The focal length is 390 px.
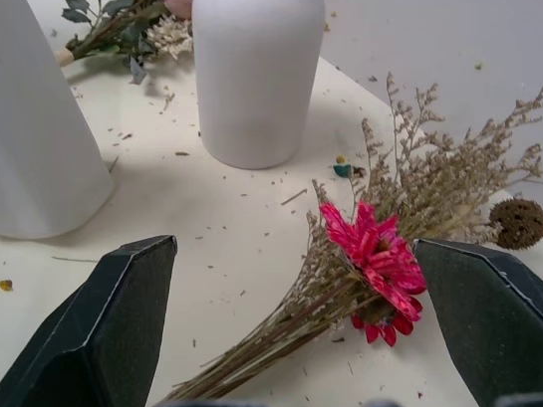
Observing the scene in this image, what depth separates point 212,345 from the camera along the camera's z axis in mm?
205

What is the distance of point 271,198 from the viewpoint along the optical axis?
0.287 meters

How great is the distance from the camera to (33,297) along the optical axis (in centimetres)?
21.3

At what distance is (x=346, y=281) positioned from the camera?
212mm

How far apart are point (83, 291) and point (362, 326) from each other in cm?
18.1

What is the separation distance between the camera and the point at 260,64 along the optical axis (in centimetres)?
23.8

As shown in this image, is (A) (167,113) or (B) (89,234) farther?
(A) (167,113)

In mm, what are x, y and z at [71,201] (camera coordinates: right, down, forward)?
(-121, -1, 233)

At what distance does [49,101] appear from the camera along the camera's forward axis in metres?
0.197

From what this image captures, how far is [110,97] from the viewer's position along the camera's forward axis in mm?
340

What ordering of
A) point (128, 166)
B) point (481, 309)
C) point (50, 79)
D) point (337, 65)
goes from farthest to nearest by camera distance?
point (337, 65) → point (128, 166) → point (50, 79) → point (481, 309)

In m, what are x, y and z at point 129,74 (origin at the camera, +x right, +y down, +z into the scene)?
(-0.135, -0.122, 0.367)

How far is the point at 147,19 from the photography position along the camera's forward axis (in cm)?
34.8

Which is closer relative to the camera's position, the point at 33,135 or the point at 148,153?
the point at 33,135

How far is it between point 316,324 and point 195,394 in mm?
71

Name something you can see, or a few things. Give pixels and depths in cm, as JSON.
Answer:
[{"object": "rounded vase", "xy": [256, 62], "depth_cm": 23.6}, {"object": "grass bouquet", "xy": [386, 241], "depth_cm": 20.3}]

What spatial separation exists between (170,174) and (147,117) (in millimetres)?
72

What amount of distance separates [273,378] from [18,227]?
17.1cm
